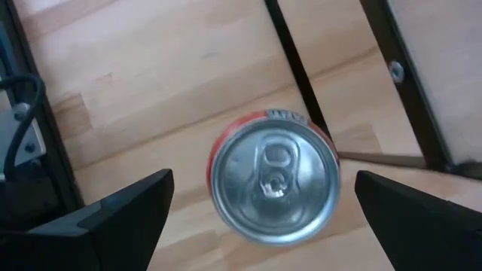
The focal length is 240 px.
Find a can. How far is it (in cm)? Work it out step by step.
Location: (273, 168)
Endpoints: (273, 109), (273, 245)
Span in pixels = 245 - 109 = 136 px
Real span ≈ 5.7 cm
Distance = focal length × real span / span in pixels = 240 × 5.7 / 136 = 10.1 cm
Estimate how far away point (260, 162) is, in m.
0.104
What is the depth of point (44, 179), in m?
0.208
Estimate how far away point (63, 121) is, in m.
0.243
